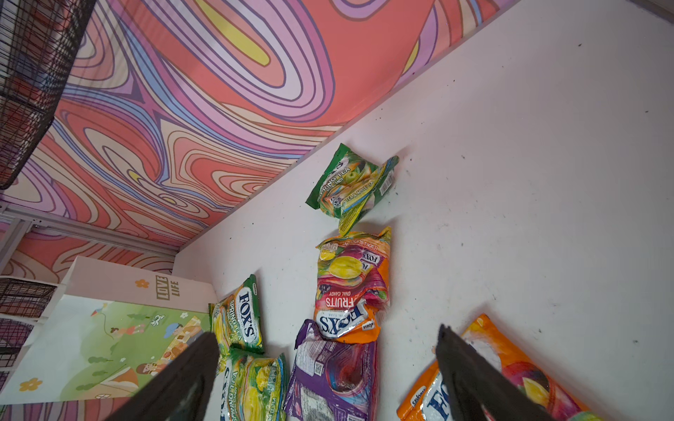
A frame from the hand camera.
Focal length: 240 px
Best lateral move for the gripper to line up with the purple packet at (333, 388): right.
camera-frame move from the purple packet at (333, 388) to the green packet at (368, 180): 0.053 m right, 0.228 m up and 0.074 m forward
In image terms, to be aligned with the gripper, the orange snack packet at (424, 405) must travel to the left.
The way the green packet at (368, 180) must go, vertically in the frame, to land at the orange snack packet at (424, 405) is down.
